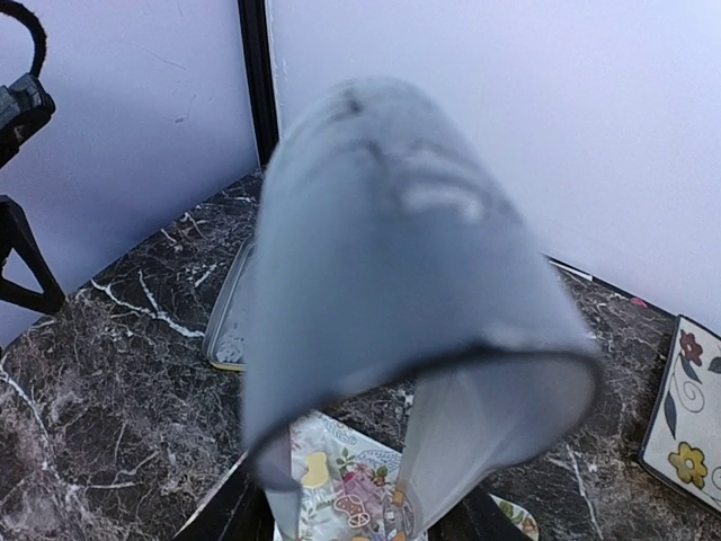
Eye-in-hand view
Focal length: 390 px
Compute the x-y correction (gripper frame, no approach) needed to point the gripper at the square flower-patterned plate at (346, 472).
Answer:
3 millimeters left, 153 millimeters down
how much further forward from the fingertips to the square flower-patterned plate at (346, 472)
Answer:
roughly 104 millimeters
